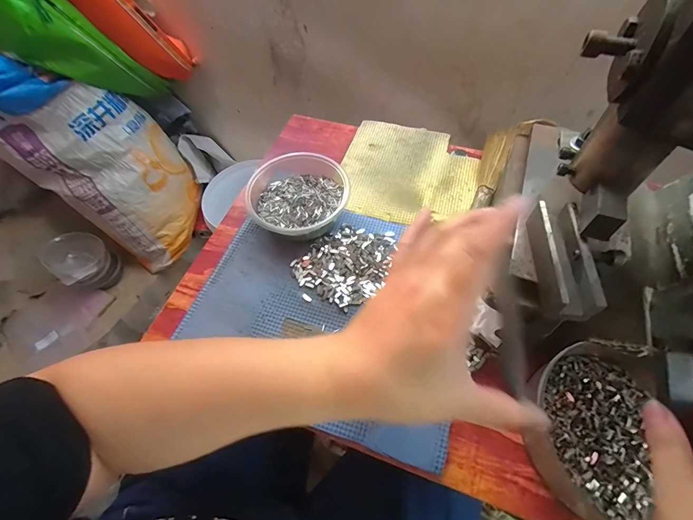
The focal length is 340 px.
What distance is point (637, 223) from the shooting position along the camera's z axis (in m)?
0.31

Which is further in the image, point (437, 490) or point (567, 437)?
point (437, 490)

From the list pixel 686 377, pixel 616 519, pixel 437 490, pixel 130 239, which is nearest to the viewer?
pixel 686 377

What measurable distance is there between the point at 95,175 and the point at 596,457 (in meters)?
1.05

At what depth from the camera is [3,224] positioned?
0.90 m

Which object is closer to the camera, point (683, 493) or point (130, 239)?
point (683, 493)

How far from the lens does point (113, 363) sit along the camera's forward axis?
244 mm

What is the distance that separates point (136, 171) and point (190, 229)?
199 mm

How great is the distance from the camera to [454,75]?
0.56 meters

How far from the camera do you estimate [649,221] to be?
309 mm

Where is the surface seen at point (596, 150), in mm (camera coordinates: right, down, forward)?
(180, -79, 246)

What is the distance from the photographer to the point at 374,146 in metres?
0.48

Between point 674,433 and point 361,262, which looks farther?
point 361,262

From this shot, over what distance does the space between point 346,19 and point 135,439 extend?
658 millimetres

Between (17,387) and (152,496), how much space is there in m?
0.22

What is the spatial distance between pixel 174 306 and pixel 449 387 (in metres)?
0.31

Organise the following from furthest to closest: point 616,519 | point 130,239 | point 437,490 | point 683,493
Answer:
1. point 130,239
2. point 437,490
3. point 616,519
4. point 683,493

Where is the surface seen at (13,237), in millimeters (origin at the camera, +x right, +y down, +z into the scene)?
(-883, -60, 909)

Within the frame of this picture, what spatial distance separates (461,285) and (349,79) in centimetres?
61.3

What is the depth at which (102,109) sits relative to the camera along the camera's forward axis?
0.80 m

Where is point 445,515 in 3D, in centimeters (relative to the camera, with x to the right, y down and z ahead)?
(10.2, 26.5, 35.4)

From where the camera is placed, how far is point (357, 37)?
0.60 m
